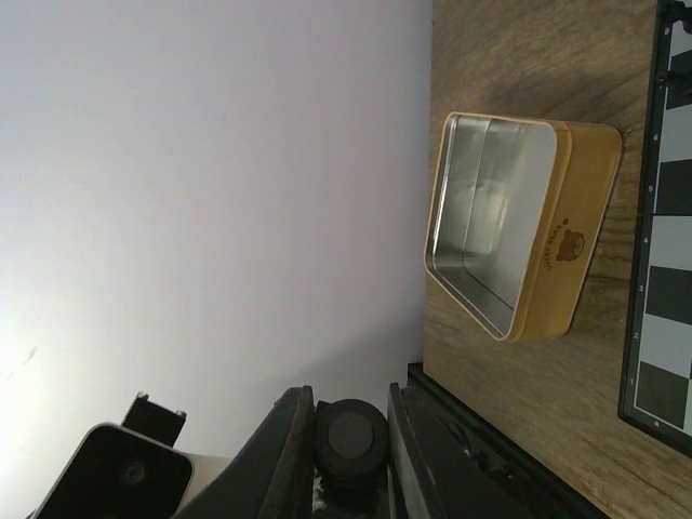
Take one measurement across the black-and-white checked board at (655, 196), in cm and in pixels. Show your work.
Real size: about 25.4 cm
Edge pixels: (655, 35), (655, 436)
Size in pixels = 436 - 35 = 401 px
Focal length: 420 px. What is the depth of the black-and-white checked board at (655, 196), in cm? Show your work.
Depth = focal length * real size / size in pixels = 420 * 25.4 / 401 = 26.6 cm
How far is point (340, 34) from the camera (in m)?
0.649
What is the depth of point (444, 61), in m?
0.577
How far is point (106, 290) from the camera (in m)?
0.591
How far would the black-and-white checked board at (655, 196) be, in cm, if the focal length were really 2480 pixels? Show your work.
Depth = focal length * real size / size in pixels = 2480 * 25.4 / 401 = 157.1 cm
